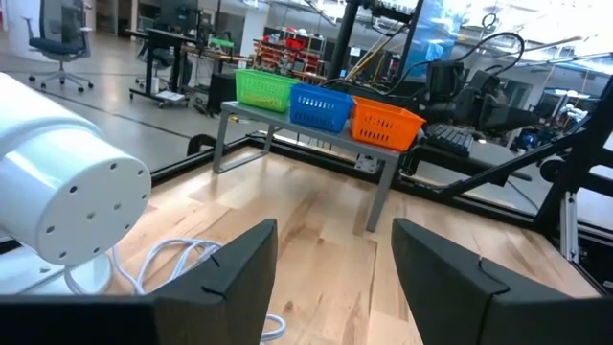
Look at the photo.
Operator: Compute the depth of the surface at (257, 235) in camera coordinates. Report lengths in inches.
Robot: 3.5 in.
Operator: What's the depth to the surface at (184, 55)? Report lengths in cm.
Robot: 454.1 cm.
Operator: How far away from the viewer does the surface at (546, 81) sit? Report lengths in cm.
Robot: 315.5 cm.
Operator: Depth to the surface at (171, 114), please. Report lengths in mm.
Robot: 4277 mm.
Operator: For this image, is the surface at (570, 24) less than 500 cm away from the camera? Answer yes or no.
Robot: Yes.
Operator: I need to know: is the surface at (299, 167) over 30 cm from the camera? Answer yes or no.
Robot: Yes.
